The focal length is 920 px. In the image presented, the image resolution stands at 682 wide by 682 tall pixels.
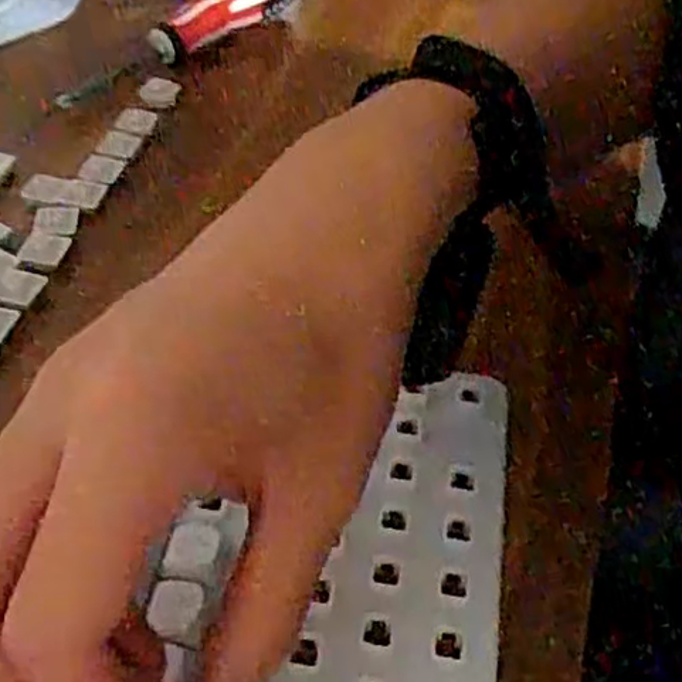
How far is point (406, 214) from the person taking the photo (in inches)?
10.05

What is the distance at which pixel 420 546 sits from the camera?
0.285 m

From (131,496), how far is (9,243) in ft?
0.702

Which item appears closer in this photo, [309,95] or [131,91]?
[131,91]

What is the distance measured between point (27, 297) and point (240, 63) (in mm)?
224

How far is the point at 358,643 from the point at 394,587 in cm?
2.1

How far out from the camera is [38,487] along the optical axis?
0.199 meters

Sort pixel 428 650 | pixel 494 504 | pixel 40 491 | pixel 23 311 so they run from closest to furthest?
pixel 40 491, pixel 428 650, pixel 494 504, pixel 23 311

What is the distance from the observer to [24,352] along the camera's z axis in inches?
13.22

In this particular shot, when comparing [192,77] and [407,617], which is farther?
[192,77]

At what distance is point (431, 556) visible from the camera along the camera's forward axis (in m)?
0.283

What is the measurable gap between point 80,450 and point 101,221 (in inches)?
8.68

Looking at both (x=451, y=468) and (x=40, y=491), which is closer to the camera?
(x=40, y=491)

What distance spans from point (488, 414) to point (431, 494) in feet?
0.130

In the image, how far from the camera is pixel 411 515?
0.293 metres

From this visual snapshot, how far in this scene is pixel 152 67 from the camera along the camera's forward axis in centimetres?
48.0

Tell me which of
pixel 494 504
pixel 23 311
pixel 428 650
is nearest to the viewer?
pixel 428 650

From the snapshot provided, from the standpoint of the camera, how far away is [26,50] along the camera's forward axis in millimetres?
525

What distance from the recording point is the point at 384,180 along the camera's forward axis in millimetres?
258

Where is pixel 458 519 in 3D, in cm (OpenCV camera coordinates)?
(3.7, 5.6, 29.3)

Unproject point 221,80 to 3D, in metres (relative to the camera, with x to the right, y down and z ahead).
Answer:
(-0.067, -0.147, 0.509)

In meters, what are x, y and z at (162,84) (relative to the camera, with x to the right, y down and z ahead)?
(-0.095, -0.136, 0.480)

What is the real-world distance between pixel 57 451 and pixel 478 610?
0.442 feet
